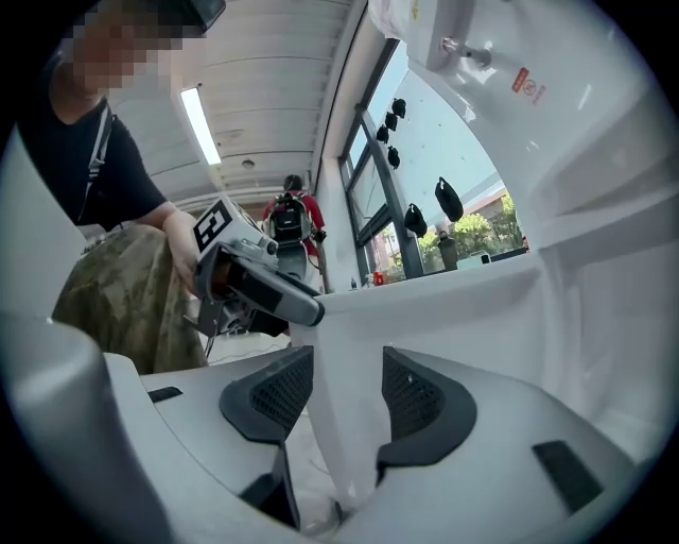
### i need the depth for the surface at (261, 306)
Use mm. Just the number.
126

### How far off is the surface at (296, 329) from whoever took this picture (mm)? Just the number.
132

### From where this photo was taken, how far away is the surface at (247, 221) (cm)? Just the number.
16.6

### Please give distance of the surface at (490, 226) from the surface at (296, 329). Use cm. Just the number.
91.7

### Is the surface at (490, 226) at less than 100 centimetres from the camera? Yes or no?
yes

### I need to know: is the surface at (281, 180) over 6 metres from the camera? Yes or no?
no

